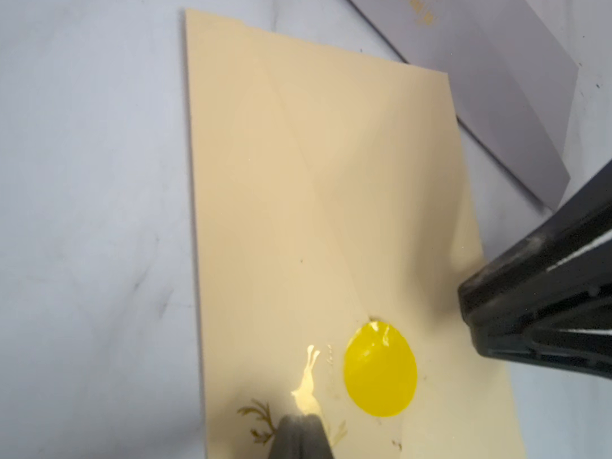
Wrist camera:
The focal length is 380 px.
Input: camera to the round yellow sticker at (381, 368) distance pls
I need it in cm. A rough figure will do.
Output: 12 centimeters
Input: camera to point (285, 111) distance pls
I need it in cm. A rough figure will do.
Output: 12 centimeters
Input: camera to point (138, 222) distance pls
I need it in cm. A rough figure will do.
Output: 10 centimeters
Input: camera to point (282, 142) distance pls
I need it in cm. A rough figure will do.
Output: 12 centimeters
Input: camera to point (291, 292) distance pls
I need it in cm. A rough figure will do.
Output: 11 centimeters
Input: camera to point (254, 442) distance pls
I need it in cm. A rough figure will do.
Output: 10 centimeters
